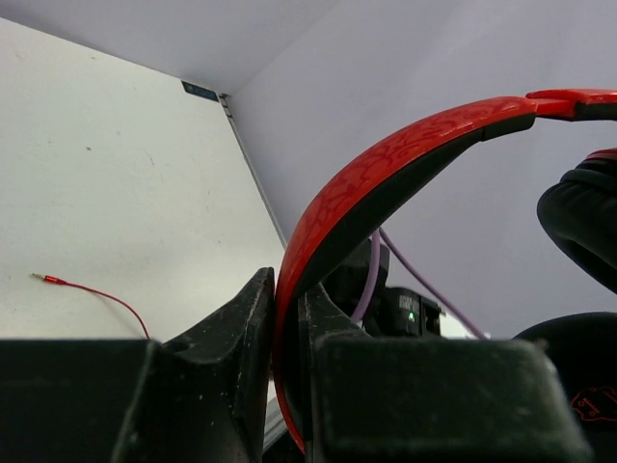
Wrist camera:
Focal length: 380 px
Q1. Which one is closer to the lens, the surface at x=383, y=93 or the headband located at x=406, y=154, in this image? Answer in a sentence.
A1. In this photo, of the surface at x=383, y=93 and the headband located at x=406, y=154, the one closer to the camera is the headband located at x=406, y=154.

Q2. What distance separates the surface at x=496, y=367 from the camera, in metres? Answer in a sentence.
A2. In camera coordinates, the surface at x=496, y=367 has a depth of 0.03 m.

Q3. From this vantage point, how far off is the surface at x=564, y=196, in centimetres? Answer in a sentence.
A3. The depth of the surface at x=564, y=196 is 13 cm.

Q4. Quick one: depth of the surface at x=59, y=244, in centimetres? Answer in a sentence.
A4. From the viewpoint of this photo, the surface at x=59, y=244 is 49 cm away.

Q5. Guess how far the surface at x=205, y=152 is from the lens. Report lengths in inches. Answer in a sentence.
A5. The camera sees the surface at x=205, y=152 at a depth of 32 in.

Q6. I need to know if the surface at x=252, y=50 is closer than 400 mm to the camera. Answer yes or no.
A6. No.

